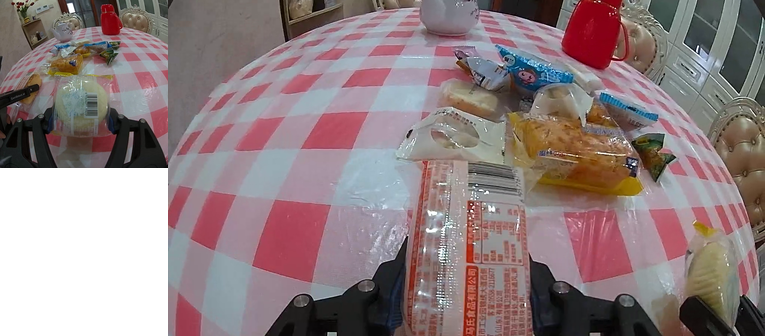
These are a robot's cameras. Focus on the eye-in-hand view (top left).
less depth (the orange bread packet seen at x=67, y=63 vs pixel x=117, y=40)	The orange bread packet seen at x=67, y=63.
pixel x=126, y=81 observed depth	0.15 m.
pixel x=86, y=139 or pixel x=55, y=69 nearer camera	Pixel x=86, y=139.
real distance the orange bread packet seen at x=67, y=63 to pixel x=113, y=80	0.12 m.
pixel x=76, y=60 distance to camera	0.19 m.
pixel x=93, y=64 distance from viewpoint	0.22 m.
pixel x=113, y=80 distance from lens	0.16 m.
